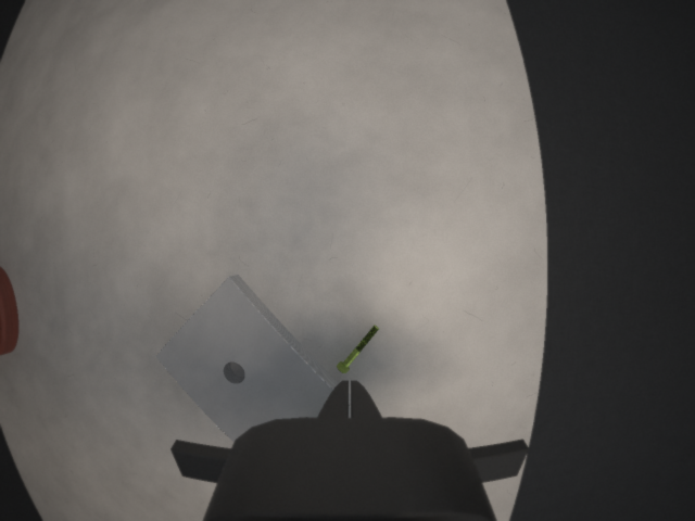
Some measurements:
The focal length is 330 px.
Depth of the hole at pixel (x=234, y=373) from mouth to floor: 0.4in
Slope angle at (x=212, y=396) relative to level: 0°
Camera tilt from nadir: 3°
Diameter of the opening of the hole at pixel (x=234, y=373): 0.5in
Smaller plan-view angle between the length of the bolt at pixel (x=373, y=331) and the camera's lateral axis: 52°
